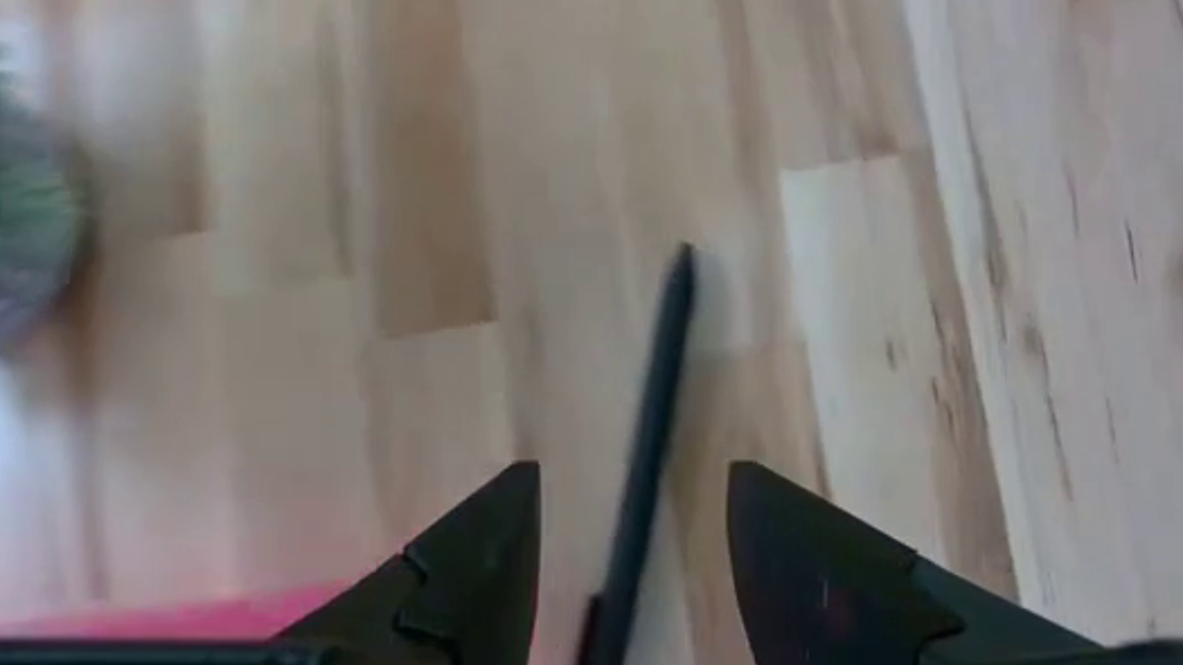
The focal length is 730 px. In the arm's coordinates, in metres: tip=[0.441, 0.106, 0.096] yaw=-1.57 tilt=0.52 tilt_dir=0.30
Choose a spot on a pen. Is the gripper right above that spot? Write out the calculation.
Pen: at (643, 467)
Going straight down, the gripper lands at: (675, 489)
Error right in the picture ≈ -0.008 m
Error up in the picture ≈ 0.006 m
Picture right, in the arm's axes = (cos(yaw), sin(yaw)) = (cos(-1.57), sin(-1.57)) = (0.001, -1.000)
Picture up, in the arm's axes = (-sin(yaw), cos(yaw)) = (1.000, 0.001)
Move = error right × picture right + error up × picture up = -0.008 × (0.001, -1.000) + 0.006 × (1.000, 0.001) = (0.006, 0.008) m
New position = tip + move = (0.441, 0.106) + (0.006, 0.008) = (0.447, 0.114) m
Distance to move = √(0.006² + 0.008²) = 0.010 m
Lined up (within 0.02 m)? 0.010 < 0.02, so yes
